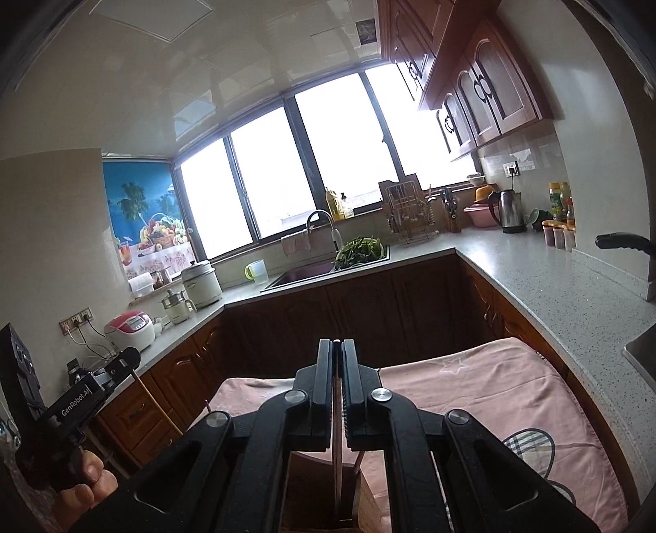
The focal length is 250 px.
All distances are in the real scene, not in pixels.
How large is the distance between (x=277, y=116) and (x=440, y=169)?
1.448 meters

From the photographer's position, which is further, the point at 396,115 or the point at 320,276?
the point at 396,115

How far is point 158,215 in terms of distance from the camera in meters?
1.857

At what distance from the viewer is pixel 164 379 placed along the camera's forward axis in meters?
0.974

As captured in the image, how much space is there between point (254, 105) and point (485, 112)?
1884mm

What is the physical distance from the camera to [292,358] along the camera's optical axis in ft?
5.124

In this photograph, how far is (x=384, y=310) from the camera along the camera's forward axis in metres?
1.340

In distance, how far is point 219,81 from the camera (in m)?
1.204

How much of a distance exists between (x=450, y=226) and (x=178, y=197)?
2.479 metres

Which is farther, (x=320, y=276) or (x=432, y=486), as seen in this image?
(x=320, y=276)

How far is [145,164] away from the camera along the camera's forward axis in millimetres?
1692

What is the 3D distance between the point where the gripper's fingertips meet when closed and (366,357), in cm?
140.6

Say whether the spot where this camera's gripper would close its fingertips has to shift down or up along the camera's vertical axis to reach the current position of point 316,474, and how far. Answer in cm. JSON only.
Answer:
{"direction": "down", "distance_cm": 15.9}

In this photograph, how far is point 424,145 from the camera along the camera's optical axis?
168.0 cm

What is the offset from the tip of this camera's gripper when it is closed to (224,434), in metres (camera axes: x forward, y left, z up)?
(-0.071, 0.033, -0.008)

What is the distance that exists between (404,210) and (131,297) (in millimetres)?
1958

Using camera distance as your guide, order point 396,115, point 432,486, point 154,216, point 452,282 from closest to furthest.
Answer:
point 432,486
point 452,282
point 396,115
point 154,216

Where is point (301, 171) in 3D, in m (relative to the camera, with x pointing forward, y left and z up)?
(1.954, 0.262, 0.909)

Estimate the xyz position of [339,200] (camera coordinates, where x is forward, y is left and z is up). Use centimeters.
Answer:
(179.5, -4.6, 59.6)

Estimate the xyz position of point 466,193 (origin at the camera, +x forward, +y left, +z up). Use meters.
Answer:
(1.497, -0.918, 0.608)

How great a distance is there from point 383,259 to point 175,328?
1319 mm

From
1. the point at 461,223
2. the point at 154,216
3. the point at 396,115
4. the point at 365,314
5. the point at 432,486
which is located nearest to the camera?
the point at 432,486

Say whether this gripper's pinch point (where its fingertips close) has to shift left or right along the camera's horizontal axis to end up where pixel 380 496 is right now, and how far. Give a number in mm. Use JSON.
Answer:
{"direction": "right", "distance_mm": 65}

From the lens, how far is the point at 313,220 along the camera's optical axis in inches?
75.01

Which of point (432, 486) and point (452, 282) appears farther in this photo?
point (452, 282)

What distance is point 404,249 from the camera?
142.9cm

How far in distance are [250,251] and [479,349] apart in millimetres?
1916
